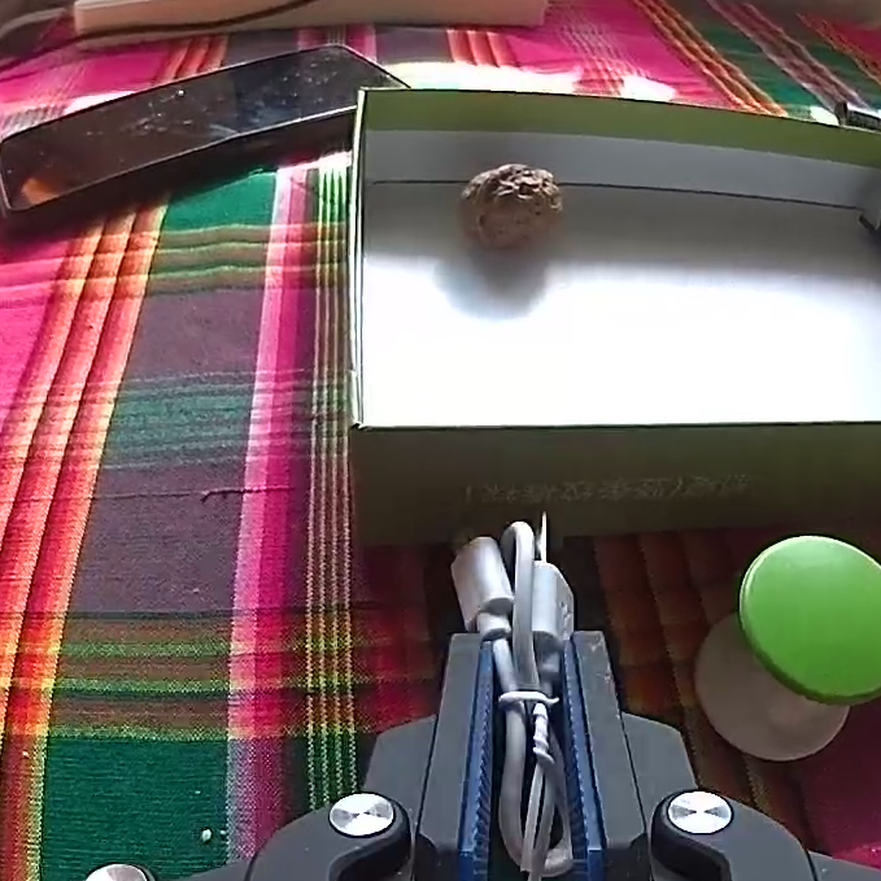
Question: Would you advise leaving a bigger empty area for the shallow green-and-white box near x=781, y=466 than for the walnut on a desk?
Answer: Yes

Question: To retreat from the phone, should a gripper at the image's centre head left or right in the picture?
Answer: Right

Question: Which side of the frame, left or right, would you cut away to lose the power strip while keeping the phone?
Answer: Right

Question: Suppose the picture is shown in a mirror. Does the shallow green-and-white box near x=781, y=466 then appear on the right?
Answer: No

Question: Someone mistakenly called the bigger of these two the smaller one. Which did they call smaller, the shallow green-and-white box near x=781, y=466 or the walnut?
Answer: The shallow green-and-white box

